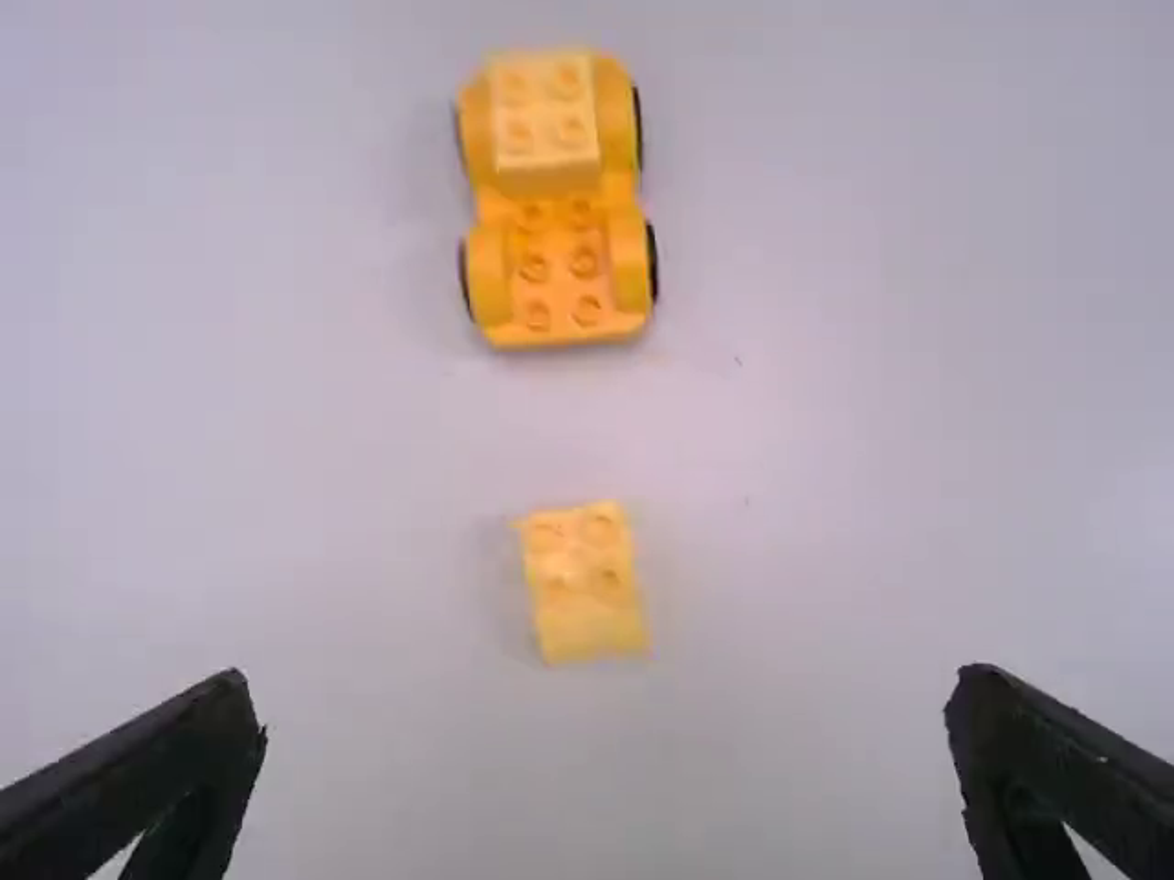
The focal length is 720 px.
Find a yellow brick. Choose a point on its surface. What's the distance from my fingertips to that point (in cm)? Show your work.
Where the fingertips would meet: at (606, 706), depth ≈ 9.5 cm
Yellow brick: at (584, 583), depth ≈ 21.2 cm
Ahead = object depth − fingertip depth = 21.2 − 9.5 = 11.7 cm
Right of the fingertips ≈ -0.6 cm
Down from the fingertips ≈ 0.6 cm
Straight-line distance = √(ahead² + right² + down²) = √(11.7² + (-0.6)² + 0.6²) = 11.7 cm
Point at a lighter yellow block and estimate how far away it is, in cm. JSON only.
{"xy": [545, 114], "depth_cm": 21.5}
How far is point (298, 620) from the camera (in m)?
0.23
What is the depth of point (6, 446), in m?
0.25
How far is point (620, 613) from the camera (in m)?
0.21
